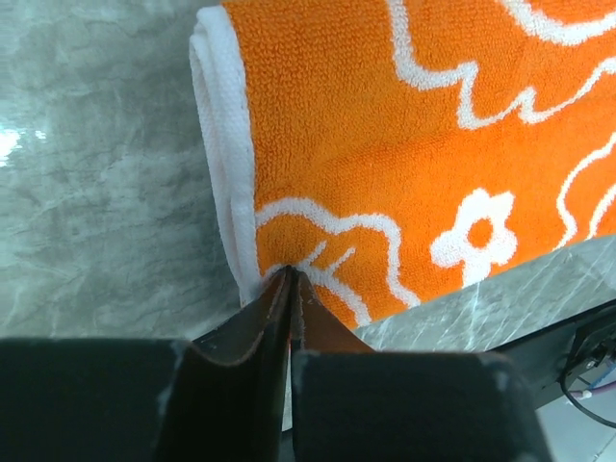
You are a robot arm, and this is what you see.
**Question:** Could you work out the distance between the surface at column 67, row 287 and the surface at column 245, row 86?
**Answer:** 8.6 centimetres

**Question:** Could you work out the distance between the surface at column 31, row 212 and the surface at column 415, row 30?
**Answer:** 12.1 centimetres

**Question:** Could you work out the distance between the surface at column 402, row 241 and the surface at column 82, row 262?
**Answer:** 11.6 centimetres

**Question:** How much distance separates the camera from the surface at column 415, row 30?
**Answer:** 10.7 centimetres

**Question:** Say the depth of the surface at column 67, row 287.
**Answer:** 12.1 centimetres

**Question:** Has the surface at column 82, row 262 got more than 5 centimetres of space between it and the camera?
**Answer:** yes

